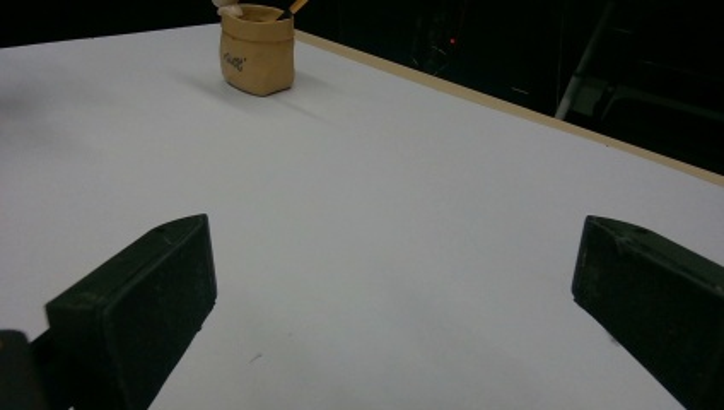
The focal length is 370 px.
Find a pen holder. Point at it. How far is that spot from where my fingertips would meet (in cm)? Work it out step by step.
Where the fingertips would meet: pixel (390, 226), depth ~ 11.2 cm
Pen holder: pixel (256, 38), depth ~ 36.7 cm
Forward = object depth - fingertip depth = 36.7 - 11.2 = 25.5 cm
Right of the fingertips ~ -11.2 cm
Down from the fingertips ~ -17.1 cm
Total distance = sqrt(forward**2 + right**2 + down**2) = sqrt(25.5**2 + (-11.2)**2 + (-17.1)**2) = 32.7 cm
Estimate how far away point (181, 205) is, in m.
0.252
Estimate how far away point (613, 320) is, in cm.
8.2
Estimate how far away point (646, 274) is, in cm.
7.3
